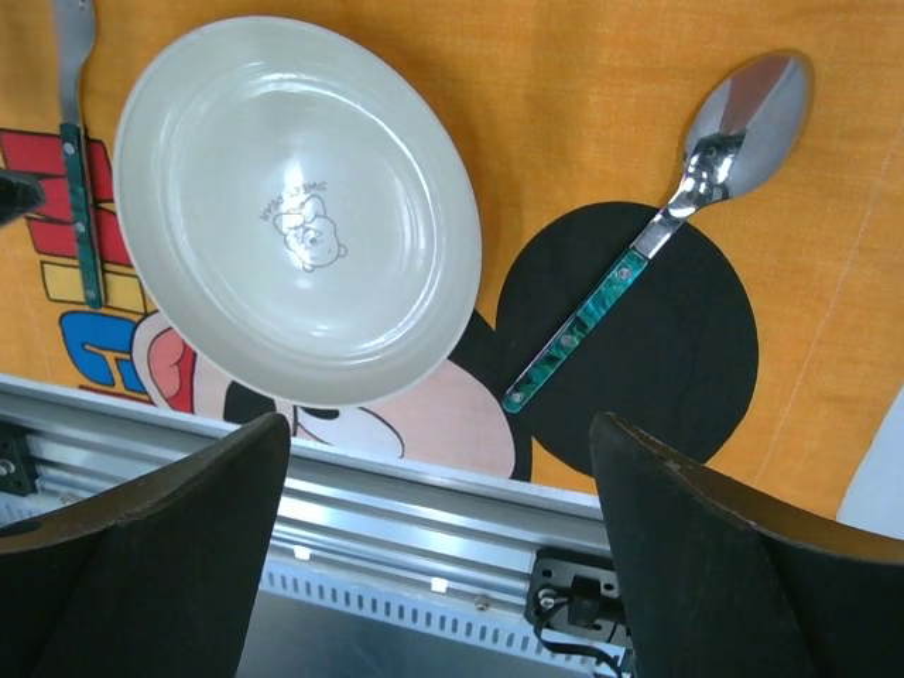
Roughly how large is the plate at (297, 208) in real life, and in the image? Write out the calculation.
Actual span ≈ 19.5 cm
Opposite edges: (205, 27), (388, 394)
Span in pixels = √((388 − 205)² + (394 − 27)²) = 410 px
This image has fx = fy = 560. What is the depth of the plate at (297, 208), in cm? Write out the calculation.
Depth = focal length × actual span ÷ span in pixels = 560 × 19.5 ÷ 410 = 26.6 cm
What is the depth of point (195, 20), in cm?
26.2
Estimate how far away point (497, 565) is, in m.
0.387
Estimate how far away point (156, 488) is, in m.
0.091
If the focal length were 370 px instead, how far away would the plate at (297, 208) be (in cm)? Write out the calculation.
Depth = focal length × actual span ÷ span in pixels = 370 × 19.5 ÷ 410 = 17.6 cm
